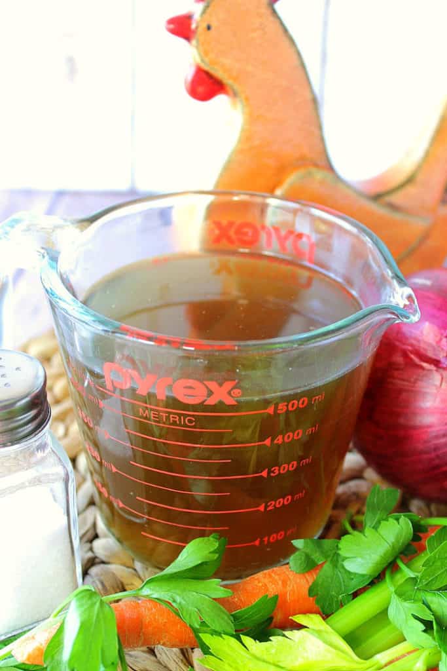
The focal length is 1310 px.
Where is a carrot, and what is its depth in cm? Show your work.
Position in the image: (178, 633)
Opposite edges: (12, 651), (315, 576)
Size in the image = sqrt((315 - 12)^2 + (651 - 576)^2) = 312 px
True size ≈ 9.7 cm
Depth = focal length * true size / size in the image = 1310 * 9.7 / 312 = 40.7 cm
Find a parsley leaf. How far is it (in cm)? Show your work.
Position in the image: (193, 585)
Opposite edges: (186, 546), (199, 625)
Size in the image = sqrt((199 - 186)^2 + (625 - 546)^2) = 80 px
True size ≈ 2.3 cm
Depth = focal length * true size / size in the image = 1310 * 2.3 / 80 = 37.7 cm
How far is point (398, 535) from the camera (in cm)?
40.3
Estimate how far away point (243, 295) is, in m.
0.454
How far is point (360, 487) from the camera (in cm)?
48.5
